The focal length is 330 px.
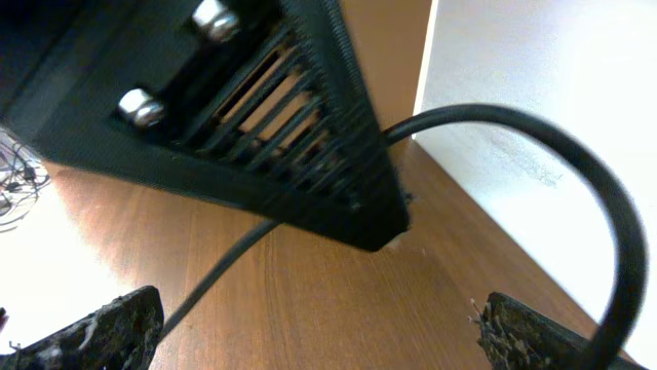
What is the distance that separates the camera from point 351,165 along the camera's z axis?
2.83 inches

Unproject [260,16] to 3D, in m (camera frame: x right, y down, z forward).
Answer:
(-0.012, -0.030, 0.060)

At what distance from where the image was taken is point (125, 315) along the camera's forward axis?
0.251 ft

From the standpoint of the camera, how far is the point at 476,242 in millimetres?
552

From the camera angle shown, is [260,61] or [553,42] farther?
[553,42]

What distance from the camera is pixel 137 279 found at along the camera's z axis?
0.469 meters

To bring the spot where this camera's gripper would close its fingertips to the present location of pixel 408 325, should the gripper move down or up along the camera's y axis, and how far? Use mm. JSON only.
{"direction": "down", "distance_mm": 144}

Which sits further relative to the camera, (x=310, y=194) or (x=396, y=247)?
(x=396, y=247)

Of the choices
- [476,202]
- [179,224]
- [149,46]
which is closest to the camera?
[149,46]

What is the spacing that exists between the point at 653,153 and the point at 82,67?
0.499m

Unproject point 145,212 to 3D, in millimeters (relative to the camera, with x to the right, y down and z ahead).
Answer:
(-320, 49, 587)

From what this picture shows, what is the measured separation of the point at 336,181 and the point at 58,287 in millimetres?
548

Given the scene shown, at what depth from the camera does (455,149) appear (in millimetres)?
702

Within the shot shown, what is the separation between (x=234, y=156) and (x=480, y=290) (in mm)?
490

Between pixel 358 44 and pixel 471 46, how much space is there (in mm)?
224

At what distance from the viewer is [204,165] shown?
68 millimetres

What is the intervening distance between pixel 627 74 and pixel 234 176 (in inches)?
19.20

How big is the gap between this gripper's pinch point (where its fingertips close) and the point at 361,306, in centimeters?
37.5

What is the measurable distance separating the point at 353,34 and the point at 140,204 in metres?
0.534

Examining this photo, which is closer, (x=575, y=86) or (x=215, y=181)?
(x=215, y=181)

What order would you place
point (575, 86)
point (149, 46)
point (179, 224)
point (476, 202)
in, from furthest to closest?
point (476, 202) > point (179, 224) > point (575, 86) > point (149, 46)

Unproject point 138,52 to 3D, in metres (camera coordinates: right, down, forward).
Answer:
(-0.031, -0.022, 0.054)

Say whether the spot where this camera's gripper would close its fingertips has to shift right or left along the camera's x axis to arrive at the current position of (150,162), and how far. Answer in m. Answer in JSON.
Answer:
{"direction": "left", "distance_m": 0.033}

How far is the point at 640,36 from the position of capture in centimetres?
35.9

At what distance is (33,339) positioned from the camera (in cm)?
39.3

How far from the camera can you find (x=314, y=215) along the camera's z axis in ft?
0.252

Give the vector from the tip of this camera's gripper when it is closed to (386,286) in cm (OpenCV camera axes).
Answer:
(8.6, 10.9, 37.7)
